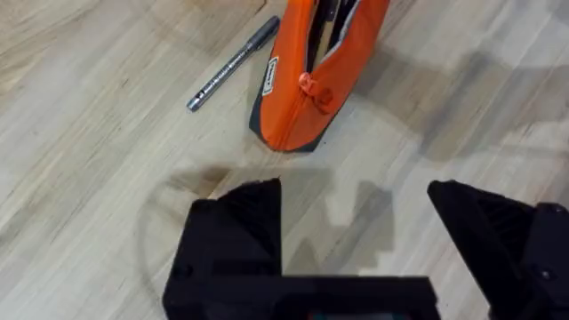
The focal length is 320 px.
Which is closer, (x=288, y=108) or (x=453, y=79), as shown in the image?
(x=288, y=108)

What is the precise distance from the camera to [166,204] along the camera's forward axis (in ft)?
1.100

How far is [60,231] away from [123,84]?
0.530 ft

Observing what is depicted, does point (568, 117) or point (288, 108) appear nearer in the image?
point (288, 108)

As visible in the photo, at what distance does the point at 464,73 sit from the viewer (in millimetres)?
387

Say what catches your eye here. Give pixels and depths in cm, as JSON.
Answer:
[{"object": "silver pen", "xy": [233, 65], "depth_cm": 35.5}]

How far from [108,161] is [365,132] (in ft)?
0.913

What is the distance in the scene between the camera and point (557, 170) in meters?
0.385

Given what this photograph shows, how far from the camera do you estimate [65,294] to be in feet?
1.035

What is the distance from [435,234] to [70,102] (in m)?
0.417

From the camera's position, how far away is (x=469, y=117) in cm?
38.1

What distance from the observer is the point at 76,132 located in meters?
0.335

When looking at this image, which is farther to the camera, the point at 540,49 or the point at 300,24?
the point at 540,49

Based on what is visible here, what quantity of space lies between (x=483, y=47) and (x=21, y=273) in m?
0.561

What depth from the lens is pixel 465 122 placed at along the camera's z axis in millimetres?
380

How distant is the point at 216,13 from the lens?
365mm

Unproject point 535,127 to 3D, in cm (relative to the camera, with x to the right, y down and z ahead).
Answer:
(30.5, -4.3, 38.8)

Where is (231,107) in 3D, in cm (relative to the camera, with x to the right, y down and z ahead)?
(-5.5, -6.2, 35.4)
